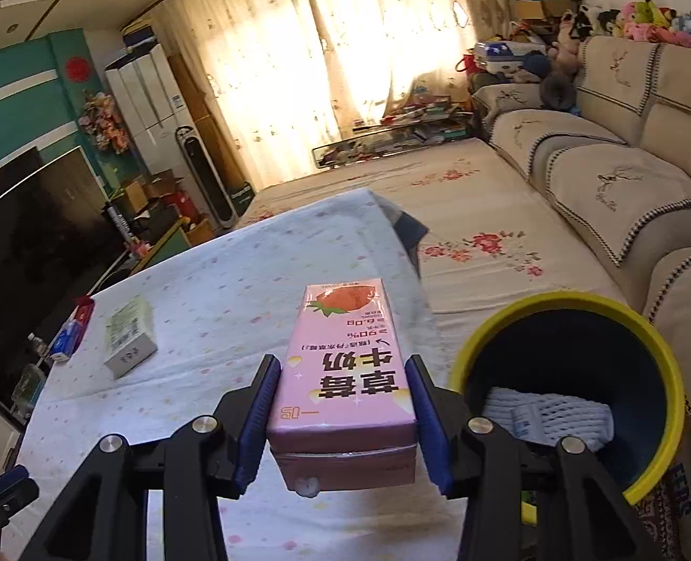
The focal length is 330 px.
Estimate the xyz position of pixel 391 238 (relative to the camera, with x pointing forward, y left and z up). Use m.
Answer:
(0.399, -0.058, 0.052)

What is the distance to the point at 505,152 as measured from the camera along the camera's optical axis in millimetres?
1574

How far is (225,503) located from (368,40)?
283.9 centimetres

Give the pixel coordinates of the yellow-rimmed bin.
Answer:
(661, 361)

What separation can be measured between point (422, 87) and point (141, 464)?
2863 mm

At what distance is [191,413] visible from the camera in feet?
0.835

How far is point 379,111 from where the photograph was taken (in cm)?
249.1

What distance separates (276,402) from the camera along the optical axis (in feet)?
0.333

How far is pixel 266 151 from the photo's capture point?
2702 millimetres

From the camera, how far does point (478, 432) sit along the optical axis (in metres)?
0.072

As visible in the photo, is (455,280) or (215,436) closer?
(215,436)

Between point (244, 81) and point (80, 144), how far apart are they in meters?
1.466

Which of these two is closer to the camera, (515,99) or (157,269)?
(157,269)

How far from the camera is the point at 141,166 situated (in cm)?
219.7

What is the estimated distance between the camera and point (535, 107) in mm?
1493

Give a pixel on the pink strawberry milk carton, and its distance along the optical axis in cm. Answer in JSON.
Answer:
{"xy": [344, 376], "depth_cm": 11.4}

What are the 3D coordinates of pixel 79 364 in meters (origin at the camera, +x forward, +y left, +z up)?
(0.378, 0.428, -0.134)

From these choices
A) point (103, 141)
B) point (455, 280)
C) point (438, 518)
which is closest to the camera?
point (438, 518)

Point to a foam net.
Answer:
(545, 416)

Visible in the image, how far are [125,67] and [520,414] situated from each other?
3.006 m
